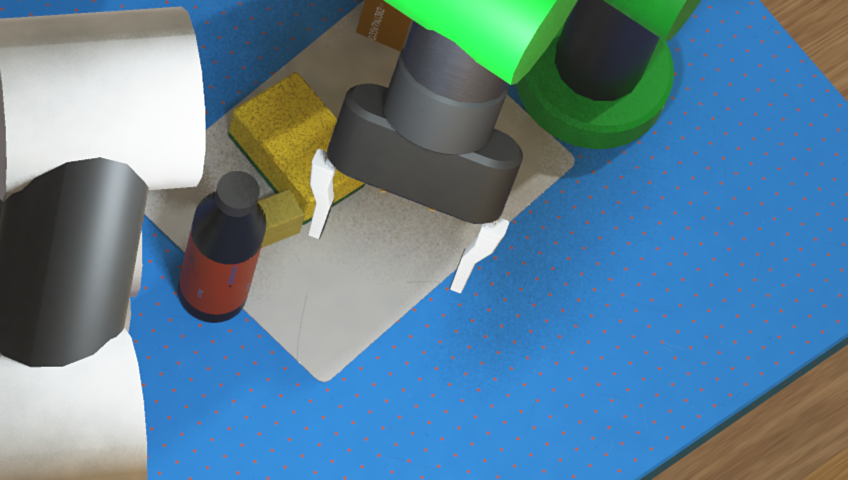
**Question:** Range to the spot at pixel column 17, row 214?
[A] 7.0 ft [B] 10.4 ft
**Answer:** [A] 7.0 ft

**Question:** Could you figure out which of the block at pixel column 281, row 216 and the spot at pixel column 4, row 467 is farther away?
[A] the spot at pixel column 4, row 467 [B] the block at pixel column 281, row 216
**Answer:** [B] the block at pixel column 281, row 216

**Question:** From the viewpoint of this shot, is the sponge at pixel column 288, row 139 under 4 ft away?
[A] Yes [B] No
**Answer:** [B] No

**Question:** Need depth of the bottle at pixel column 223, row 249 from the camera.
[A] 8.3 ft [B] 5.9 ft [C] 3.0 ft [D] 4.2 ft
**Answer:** [A] 8.3 ft

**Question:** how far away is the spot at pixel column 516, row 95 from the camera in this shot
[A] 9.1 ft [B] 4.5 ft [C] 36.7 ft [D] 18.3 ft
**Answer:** [A] 9.1 ft

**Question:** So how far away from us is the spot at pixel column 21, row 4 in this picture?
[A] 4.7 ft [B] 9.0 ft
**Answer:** [B] 9.0 ft

